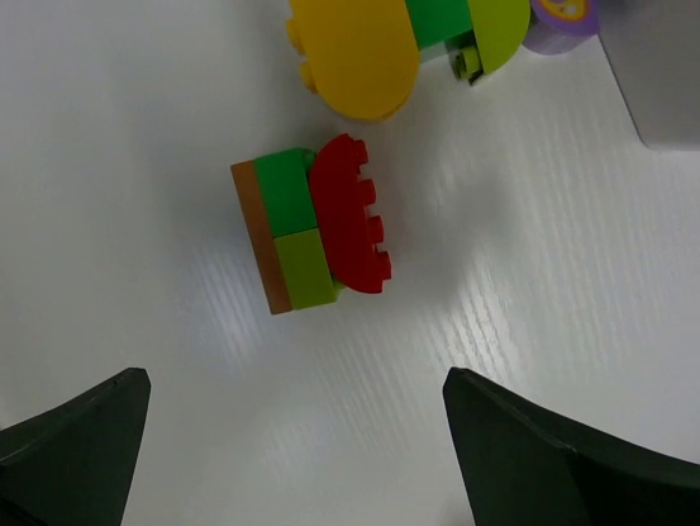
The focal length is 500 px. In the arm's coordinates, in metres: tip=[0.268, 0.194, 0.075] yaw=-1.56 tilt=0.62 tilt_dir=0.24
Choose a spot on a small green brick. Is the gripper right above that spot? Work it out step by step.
Small green brick: at (308, 278)
Spot straight below the gripper: (327, 307)
Offset right in the image ≈ -0.005 m
Offset up in the image ≈ 0.019 m
Image right, in the arm's axes = (cos(yaw), sin(yaw)) = (cos(-1.56), sin(-1.56)) = (0.011, -1.000)
Image up, in the arm's axes = (-sin(yaw), cos(yaw)) = (1.000, 0.011)
Move = offset right × image right + offset up × image up = -0.005 × (0.011, -1.000) + 0.019 × (1.000, 0.011) = (0.019, 0.005) m
Target = tip + move = (0.268, 0.194) + (0.019, 0.005) = (0.287, 0.199) m
Length of the move = √(0.019² + 0.005²) = 0.01965 m
Lined up (within 0.02 m)? 0.01965 < 0.02, so yes
